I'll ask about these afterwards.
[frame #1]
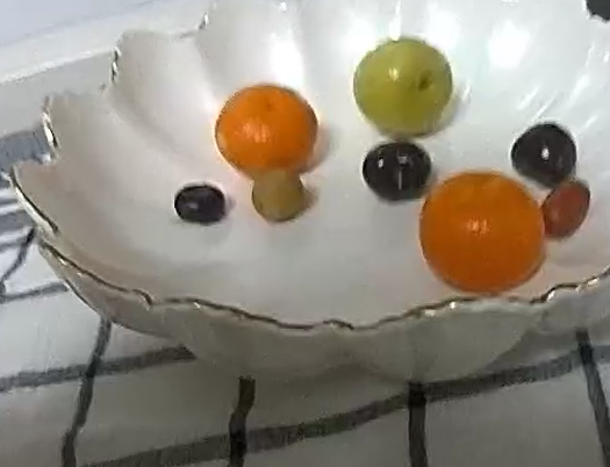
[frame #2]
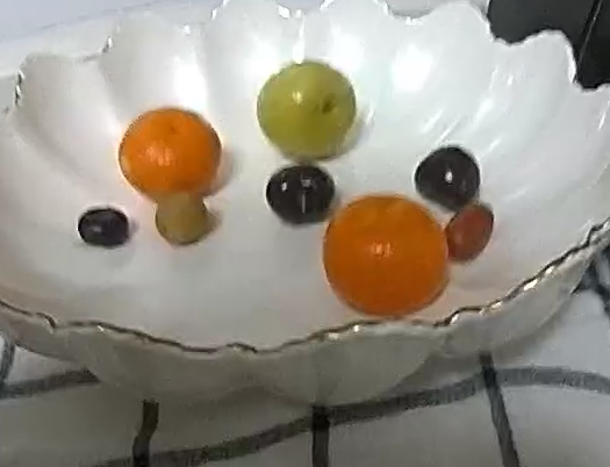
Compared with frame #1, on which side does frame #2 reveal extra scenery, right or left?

Right

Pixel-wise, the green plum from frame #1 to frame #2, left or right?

Left

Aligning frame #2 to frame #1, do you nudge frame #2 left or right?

Right

